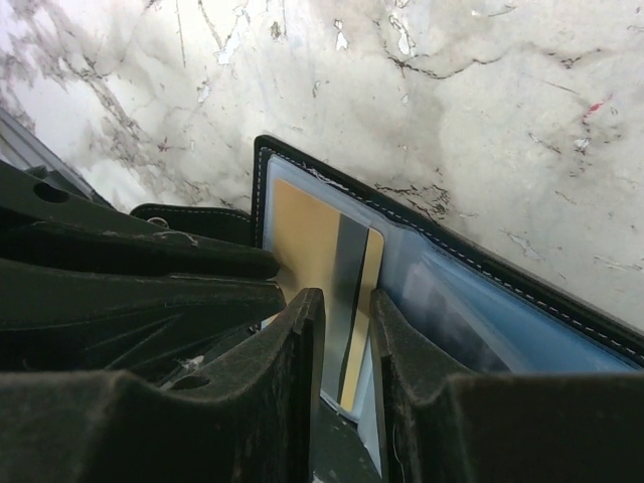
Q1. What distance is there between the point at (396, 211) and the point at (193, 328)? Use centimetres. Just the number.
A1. 8.3

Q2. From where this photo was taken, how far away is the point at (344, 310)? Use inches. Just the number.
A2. 6.3

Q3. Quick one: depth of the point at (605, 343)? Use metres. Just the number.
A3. 0.094

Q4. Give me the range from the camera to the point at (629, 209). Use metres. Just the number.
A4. 0.086

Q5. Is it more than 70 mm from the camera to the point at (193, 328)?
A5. Yes.

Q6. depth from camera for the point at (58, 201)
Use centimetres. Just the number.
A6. 14.4

